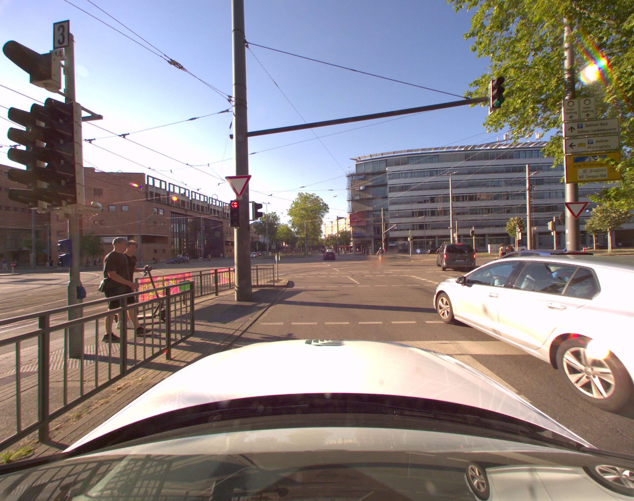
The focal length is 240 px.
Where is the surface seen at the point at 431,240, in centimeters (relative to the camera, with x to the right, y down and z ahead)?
(2761, -224, 5974)

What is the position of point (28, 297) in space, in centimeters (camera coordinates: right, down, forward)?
(-1234, 202, 999)

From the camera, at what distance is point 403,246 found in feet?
202

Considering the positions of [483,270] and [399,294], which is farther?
[399,294]

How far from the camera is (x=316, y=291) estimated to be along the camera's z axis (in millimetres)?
8996

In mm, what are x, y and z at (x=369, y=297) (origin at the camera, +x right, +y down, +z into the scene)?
(1520, 1526, 7527)

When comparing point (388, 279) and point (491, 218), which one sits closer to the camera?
point (388, 279)

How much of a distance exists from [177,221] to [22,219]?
29430mm

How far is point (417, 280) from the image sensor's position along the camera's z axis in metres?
11.4

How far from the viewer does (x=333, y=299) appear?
7461 mm

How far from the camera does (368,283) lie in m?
10.9

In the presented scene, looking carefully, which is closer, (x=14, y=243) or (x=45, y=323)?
(x=45, y=323)

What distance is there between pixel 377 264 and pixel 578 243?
67.1m

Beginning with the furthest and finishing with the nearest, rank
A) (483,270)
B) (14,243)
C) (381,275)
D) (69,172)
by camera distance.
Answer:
(14,243), (381,275), (483,270), (69,172)

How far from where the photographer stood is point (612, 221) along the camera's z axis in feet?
86.6

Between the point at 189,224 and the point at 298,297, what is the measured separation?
67955 millimetres

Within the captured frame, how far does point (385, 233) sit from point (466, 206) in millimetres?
19878

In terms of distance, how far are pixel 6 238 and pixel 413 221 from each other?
3626 inches

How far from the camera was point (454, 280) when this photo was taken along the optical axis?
4872mm

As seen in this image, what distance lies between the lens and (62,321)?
19.6 ft

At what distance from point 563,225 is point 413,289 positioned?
7266 cm

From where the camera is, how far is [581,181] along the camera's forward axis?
395 inches

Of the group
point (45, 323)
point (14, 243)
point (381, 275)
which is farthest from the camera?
point (14, 243)
